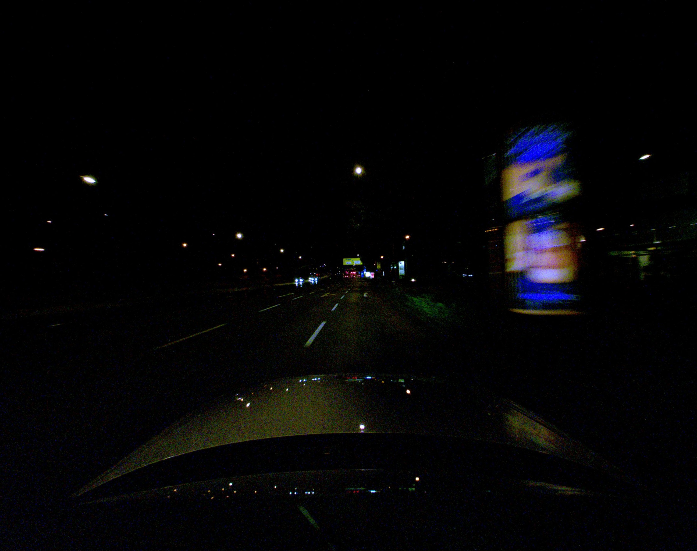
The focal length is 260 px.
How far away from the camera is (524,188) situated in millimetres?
4777

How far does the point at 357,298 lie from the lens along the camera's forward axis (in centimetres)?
1774

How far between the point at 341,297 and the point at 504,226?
47.1ft

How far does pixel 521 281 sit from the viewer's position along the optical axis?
190 inches

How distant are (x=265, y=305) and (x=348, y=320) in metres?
6.54

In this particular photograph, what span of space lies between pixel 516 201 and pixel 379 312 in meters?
7.13

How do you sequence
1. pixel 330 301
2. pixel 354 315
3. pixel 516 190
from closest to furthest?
pixel 516 190 → pixel 354 315 → pixel 330 301

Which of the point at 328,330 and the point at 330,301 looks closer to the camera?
the point at 328,330

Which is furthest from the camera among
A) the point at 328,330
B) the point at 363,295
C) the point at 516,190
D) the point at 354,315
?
the point at 363,295

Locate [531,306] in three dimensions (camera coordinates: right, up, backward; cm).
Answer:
(320, -58, -470)

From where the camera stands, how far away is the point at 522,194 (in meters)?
4.82

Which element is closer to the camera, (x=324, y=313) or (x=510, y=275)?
(x=510, y=275)

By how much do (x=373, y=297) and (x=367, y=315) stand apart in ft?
29.0

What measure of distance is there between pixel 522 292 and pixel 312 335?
4736 millimetres

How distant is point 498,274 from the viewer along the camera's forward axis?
5259 mm

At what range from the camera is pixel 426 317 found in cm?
869

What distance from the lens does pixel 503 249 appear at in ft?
16.8

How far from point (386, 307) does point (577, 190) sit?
28.6 ft

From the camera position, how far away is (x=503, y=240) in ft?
16.5

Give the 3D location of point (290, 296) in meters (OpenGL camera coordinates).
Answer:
(-4.79, -1.73, -19.83)

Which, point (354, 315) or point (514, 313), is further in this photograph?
point (354, 315)

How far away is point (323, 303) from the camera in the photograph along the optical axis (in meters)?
15.2

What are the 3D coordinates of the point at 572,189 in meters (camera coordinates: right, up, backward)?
(3.96, 1.51, -4.71)
